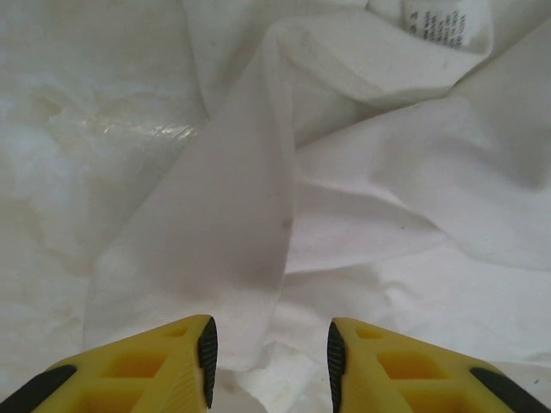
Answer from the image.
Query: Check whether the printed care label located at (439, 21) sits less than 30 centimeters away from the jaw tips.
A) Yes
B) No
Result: A)
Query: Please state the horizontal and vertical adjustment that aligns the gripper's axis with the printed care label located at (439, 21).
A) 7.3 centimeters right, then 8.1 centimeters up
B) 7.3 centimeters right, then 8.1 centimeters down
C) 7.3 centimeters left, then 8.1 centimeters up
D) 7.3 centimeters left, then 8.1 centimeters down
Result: A)
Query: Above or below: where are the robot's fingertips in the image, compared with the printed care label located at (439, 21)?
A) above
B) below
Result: B)
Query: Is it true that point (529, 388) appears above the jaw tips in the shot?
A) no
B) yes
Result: A)
